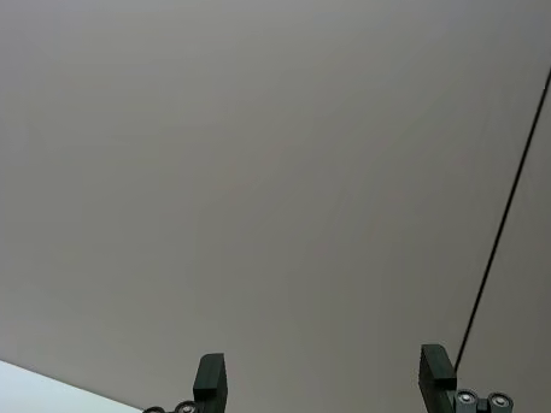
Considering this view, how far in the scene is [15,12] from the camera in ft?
1.762

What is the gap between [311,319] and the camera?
1.659 feet

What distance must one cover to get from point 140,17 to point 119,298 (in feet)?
1.015

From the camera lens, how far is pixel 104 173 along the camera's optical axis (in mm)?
543

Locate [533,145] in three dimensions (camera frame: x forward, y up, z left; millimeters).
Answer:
(431, 58, -243)

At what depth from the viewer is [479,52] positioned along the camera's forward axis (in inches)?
17.12

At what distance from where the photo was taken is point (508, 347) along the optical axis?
17.98 inches

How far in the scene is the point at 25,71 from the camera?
545 millimetres

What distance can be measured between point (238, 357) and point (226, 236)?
13.8cm

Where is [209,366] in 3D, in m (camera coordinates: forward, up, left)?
(0.156, -0.053, 0.022)

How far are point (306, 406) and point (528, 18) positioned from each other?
451 mm

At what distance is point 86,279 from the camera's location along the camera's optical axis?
1.855 feet

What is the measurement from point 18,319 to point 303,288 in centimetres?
35.4

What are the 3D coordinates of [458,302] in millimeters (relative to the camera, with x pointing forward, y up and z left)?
(465, -98, -186)

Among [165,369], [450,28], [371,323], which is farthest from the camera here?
[165,369]

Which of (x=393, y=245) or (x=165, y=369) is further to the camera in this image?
(x=165, y=369)

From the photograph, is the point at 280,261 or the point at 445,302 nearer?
the point at 445,302

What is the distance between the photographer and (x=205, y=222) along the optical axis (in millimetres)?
523

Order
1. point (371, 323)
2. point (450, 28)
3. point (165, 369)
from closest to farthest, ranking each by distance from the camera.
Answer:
point (450, 28) → point (371, 323) → point (165, 369)

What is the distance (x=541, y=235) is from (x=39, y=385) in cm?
56.9

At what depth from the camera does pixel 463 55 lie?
0.439 meters

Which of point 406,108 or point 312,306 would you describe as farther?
point 312,306

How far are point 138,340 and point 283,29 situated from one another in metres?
0.381
